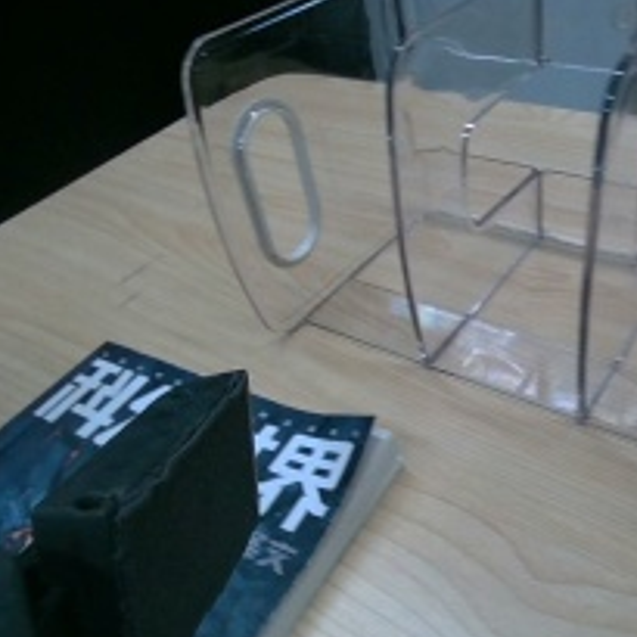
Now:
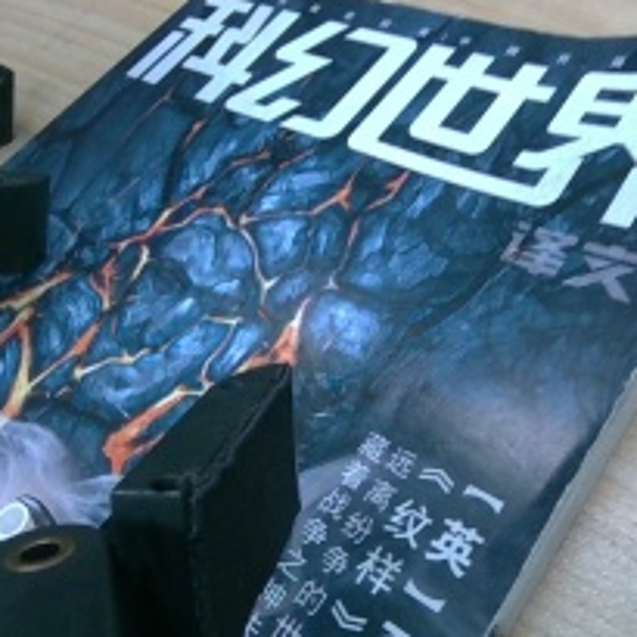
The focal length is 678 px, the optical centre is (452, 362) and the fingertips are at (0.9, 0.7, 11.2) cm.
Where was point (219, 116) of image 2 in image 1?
[88, 448]
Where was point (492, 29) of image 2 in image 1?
[255, 398]
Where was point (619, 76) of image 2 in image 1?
[309, 438]
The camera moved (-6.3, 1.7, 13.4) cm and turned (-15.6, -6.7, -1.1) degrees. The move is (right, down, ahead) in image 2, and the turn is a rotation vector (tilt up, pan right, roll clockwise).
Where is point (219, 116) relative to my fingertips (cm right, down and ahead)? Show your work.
Same point in image 1: (88, 448)
Lens distortion: small
Corrected for the turn = (88, 448) rotated by (15.6, 6.7, 1.1) degrees = (184, 256)
Shift in y = 256 - 116 = 140 px
Pixels from centre = 256 - 362 = -106 px
Depth = (focal length * move down - pixels from centre * move ahead) / shift = (678 * 1.7 - (-106) * 13.4) / 140 = (1152.6 - (-1420.4)) / 140 = 2573 / 140 = 18.4 cm
Right of the camera = (x - centre x) * depth / focal length = (219 - 452) * 18.4 / 678 = -6.3 cm
Down from the camera = (y - centre y) * depth / focal length = (116 - 362) * 18.4 / 678 = -6.7 cm
From the fingertips = (right, down, depth) - fingertips = (-6.3, -6.7, 18.4) - (0.9, 0.7, 11.2) = (-7.2, -7.4, 7.2) cm
Would the fingertips close on that exact spot? no
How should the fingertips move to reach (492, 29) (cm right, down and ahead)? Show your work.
Same point in image 1: (255, 398)
Lens distortion: small
Corrected for the turn = (255, 398) rotated by (15.6, 6.7, 1.1) degrees = (337, 209)
Shift in y = 209 - 29 = 180 px
Pixels from centre = 209 - 362 = -153 px
Depth = (focal length * move down - pixels from centre * move ahead) / shift = (678 * 1.7 - (-153) * 13.4) / 180 = (1152.6 - (-2050.2)) / 180 = 3202.8 / 180 = 17.8 cm
Right of the camera = (x - centre x) * depth / focal length = (492 - 452) * 17.8 / 678 = 1.1 cm
Down from the camera = (y - centre y) * depth / focal length = (29 - 362) * 17.8 / 678 = -8.7 cm
From the fingertips = (right, down, depth) - fingertips = (1.1, -8.7, 17.8) - (0.9, 0.7, 11.2) = (0.2, -9.4, 6.6) cm
Would the fingertips close on that exact spot? no
